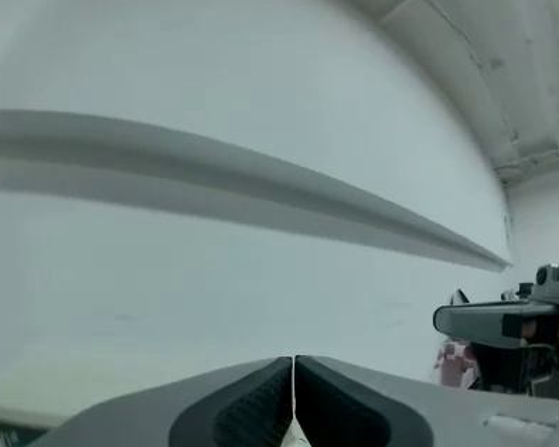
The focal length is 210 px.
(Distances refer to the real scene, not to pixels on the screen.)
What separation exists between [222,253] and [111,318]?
344mm

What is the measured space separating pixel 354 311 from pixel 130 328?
2.476 feet

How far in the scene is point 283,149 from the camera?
1.930 ft

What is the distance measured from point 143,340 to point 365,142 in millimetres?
973

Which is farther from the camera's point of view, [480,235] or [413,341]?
[480,235]

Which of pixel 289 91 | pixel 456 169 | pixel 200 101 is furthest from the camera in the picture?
pixel 456 169

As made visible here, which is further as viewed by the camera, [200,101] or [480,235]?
[480,235]

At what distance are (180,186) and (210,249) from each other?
20.0cm

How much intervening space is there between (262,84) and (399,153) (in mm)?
670

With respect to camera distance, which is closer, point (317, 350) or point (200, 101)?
point (200, 101)

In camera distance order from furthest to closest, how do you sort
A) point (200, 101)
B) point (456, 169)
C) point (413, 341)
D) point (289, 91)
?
point (456, 169) → point (413, 341) → point (289, 91) → point (200, 101)

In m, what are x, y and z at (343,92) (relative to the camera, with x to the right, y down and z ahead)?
(0.247, -0.534, 0.783)

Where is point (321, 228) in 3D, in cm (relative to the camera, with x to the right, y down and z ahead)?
(15.6, 1.7, 77.7)

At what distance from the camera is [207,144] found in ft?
1.71

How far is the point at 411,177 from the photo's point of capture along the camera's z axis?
89.5 centimetres

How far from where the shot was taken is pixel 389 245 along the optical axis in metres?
0.94

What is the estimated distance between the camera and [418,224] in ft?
3.25

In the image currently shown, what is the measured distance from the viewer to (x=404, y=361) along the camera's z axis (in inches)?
33.80

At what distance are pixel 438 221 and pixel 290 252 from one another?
84.2 centimetres

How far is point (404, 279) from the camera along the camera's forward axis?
0.95m

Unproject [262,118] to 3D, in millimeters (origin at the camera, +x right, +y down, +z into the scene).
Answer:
(-49, -296, 577)

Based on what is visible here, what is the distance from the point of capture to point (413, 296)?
0.97 metres

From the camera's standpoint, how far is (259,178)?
2.253 feet
